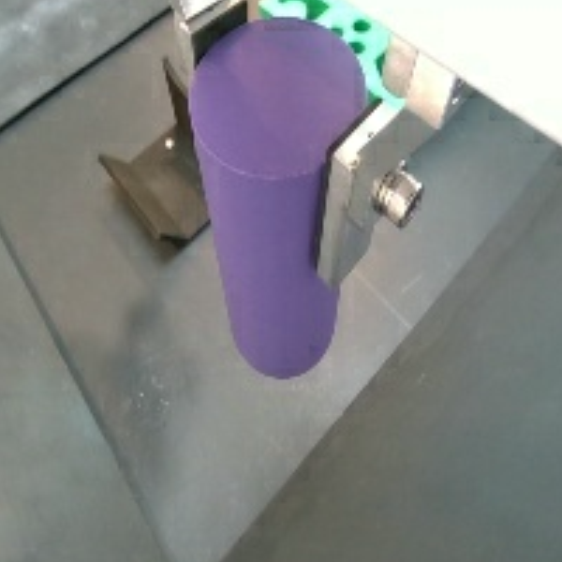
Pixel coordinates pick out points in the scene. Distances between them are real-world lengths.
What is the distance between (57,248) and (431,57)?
18.60 inches

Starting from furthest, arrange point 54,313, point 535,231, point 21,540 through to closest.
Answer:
1. point 54,313
2. point 535,231
3. point 21,540

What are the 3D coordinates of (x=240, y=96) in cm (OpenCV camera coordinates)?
(-1.2, -3.9, 12.2)

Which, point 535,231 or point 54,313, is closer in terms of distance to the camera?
point 535,231

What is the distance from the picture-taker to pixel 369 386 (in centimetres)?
36.9

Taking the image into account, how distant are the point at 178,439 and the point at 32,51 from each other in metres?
0.46

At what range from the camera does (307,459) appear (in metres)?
0.34

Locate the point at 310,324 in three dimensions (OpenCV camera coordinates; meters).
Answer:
(0.011, 0.012, 0.162)

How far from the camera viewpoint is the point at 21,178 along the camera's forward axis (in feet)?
1.68

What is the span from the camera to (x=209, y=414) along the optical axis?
0.38 meters

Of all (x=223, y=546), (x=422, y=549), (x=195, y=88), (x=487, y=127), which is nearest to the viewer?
(x=195, y=88)

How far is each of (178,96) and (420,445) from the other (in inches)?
14.47

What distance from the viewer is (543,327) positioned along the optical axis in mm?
293

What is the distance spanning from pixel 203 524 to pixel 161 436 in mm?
67

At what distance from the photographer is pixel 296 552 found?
0.28m

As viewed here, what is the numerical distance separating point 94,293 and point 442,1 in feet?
1.40

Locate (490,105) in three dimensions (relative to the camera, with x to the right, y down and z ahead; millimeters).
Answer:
(241, -152, 517)

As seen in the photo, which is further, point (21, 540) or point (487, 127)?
point (487, 127)

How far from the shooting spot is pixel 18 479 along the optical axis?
0.977ft

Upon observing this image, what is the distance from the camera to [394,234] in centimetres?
44.7

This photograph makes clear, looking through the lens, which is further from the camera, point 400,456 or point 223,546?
point 223,546

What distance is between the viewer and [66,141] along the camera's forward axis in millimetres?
535

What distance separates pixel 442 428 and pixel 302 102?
216mm
